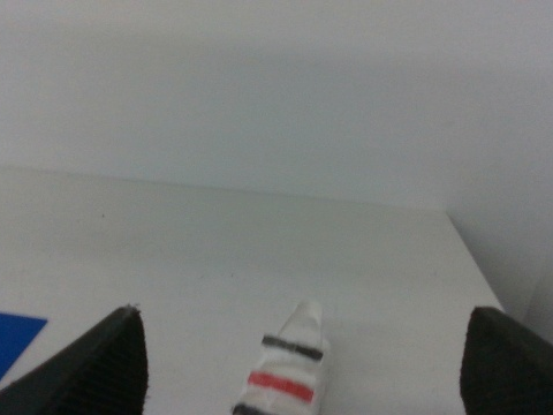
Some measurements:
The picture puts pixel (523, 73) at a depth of 23.3 inches.
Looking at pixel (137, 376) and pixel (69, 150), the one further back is pixel (69, 150).
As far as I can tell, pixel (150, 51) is 23.0 inches from the camera.
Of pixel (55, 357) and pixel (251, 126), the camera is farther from pixel (251, 126).
